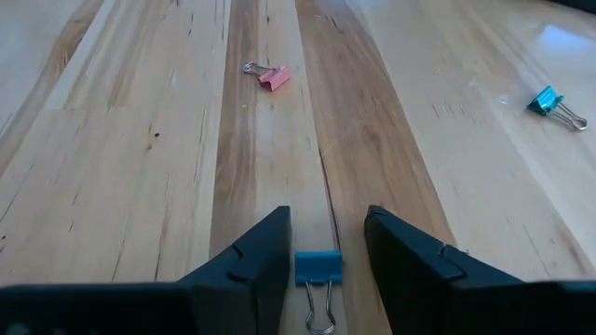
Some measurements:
which direction should the robot hand go, and how much, to face the binder clip seen at (545, 103) straight on
right: 0.116 m and up: 0.032 m
which direction should the robot hand go, and how much, to face the pink clip seen at (274, 77) straight on
left: 0.027 m and up: 0.044 m
would 0.2 m of forward travel leave the gripper short of the pink clip seen at (274, 77)
no
Along the approach direction, how far must the gripper still advance to reach the binder clip seen at (545, 103)?
0.065 m
